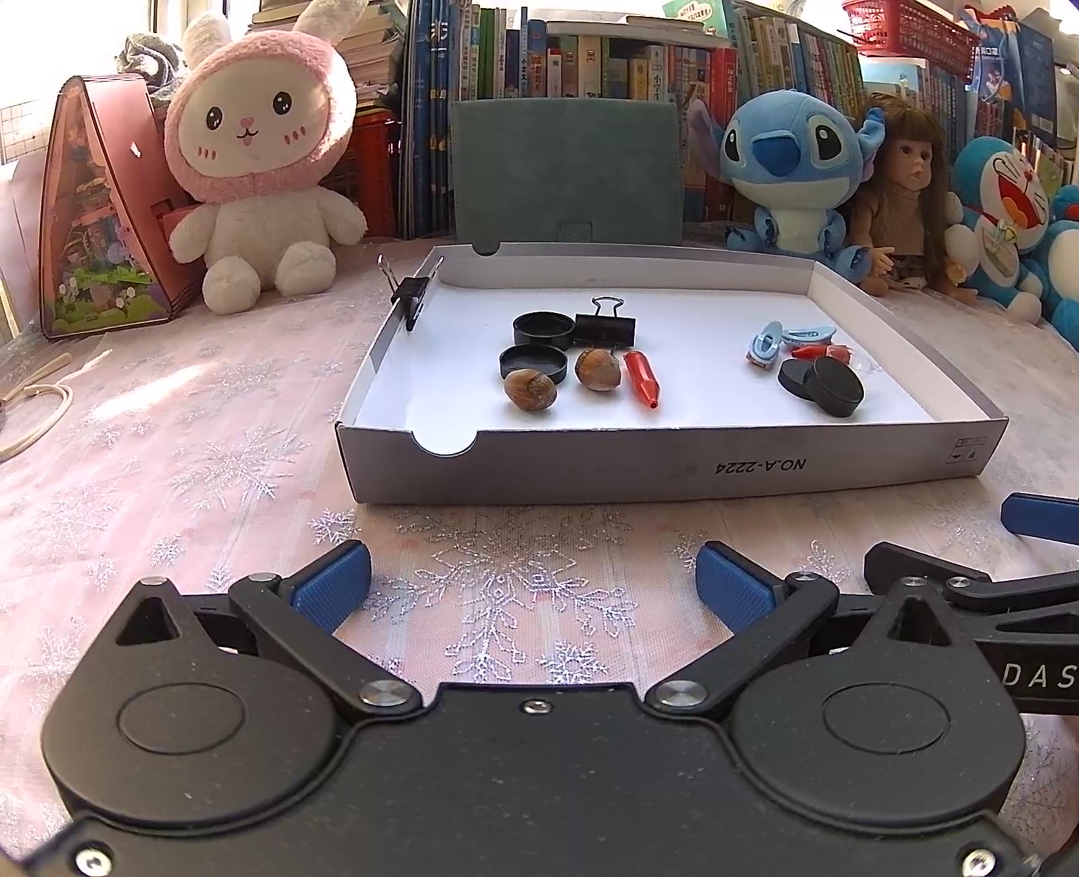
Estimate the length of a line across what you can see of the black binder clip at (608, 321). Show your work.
Actual span ≈ 3.3 cm
Opposite edges: (574, 320), (635, 322)
Span in the image = √((635 − 574)² + (322 − 320)²) = 61 px
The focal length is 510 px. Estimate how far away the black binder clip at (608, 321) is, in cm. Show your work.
Depth = focal length × actual span ÷ span in the image = 510 × 3.3 ÷ 61 = 27.6 cm
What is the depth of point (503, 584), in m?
0.149
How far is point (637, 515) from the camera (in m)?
0.173
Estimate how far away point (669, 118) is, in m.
0.403
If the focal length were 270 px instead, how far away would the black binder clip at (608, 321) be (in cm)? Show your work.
Depth = focal length × actual span ÷ span in the image = 270 × 3.3 ÷ 61 = 14.6 cm
